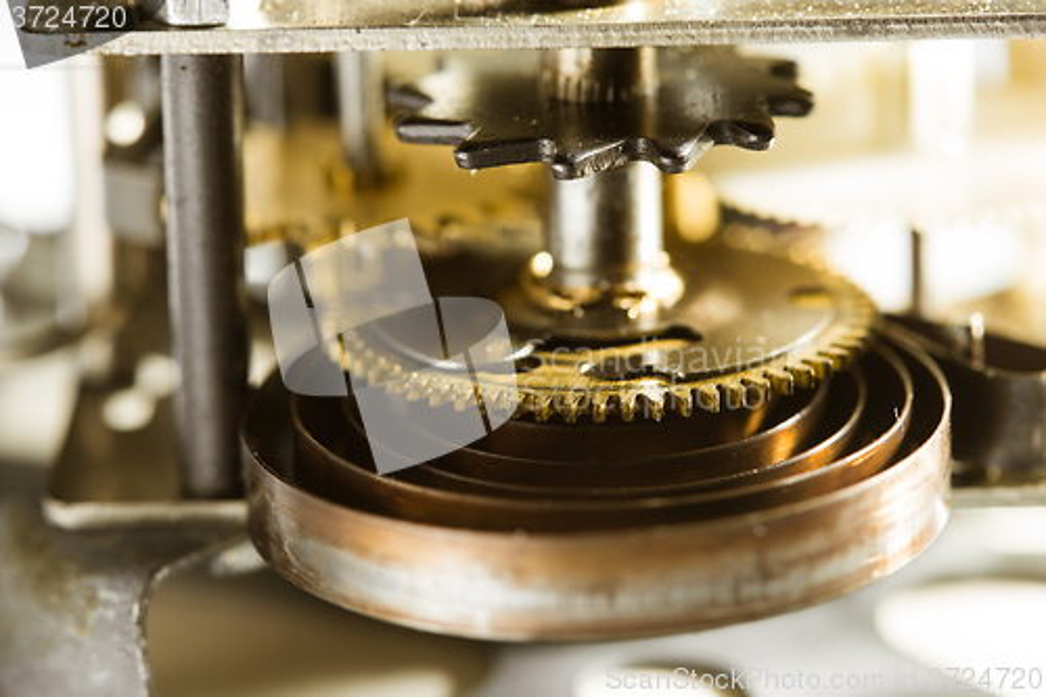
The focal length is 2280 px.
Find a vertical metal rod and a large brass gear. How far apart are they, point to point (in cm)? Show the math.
Vertical metal rod: at (208, 262), depth ≈ 17.5 cm
Large brass gear: at (651, 373), depth ≈ 16.4 cm
Difference across the image ≈ 3.5 cm
Depth difference = 17.5 − 16.4 = 1.1 cm
Distance = √(difference across the image² + depth difference²) = √(3.5² + 1.1²) = 3.7 cm
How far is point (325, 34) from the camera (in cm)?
15.4
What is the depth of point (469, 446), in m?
0.165
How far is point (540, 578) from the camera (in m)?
0.151
